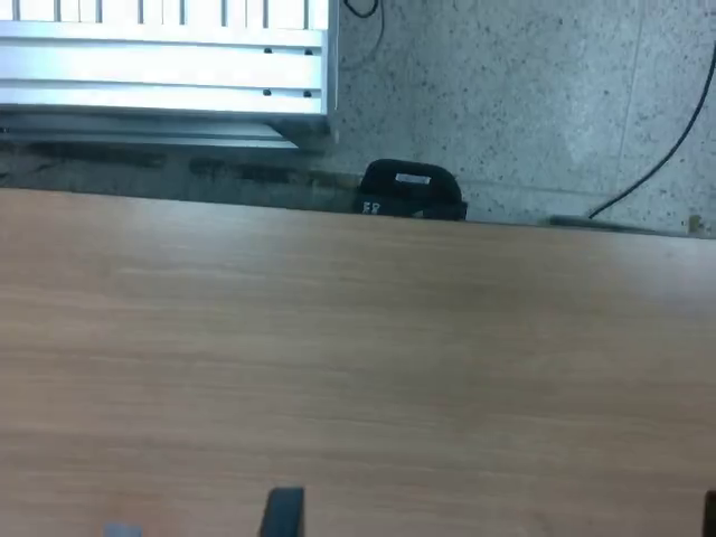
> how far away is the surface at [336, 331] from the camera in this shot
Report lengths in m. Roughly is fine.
0.59 m
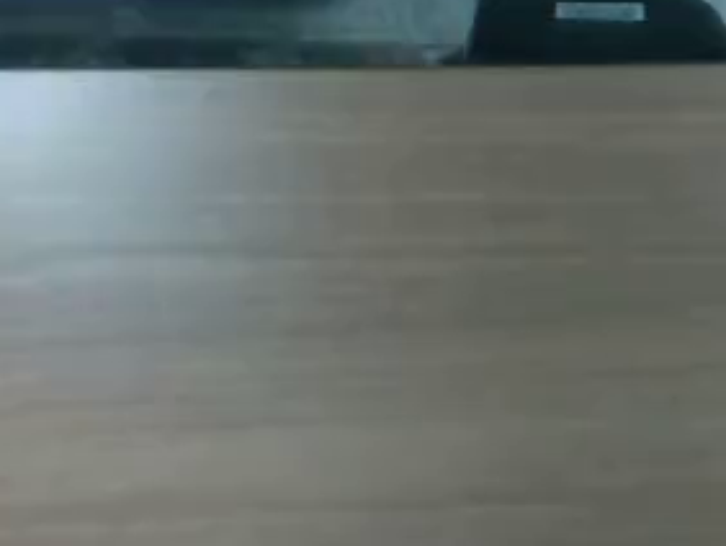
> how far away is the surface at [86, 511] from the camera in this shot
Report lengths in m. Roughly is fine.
0.49 m
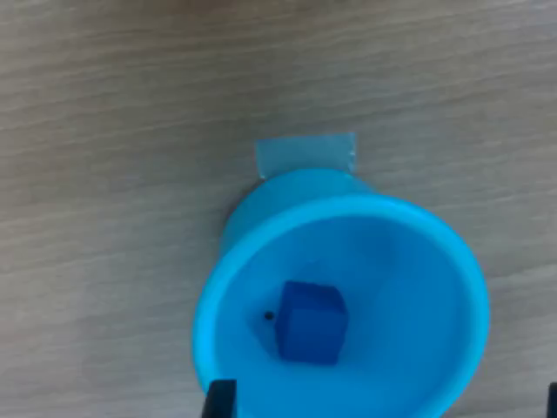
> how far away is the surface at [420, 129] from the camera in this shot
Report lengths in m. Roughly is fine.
0.24 m
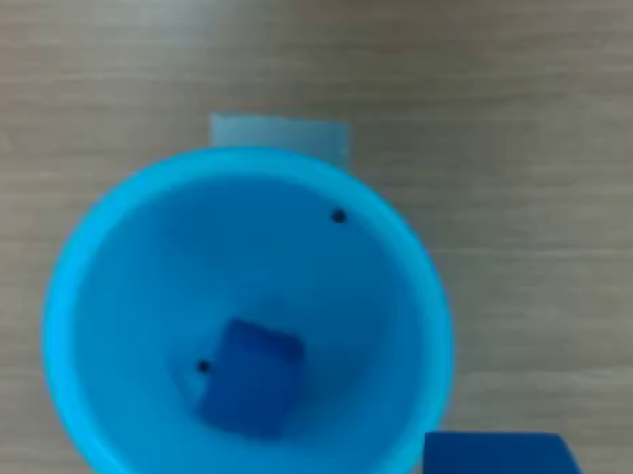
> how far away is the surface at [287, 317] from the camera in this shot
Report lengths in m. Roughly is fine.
0.27 m
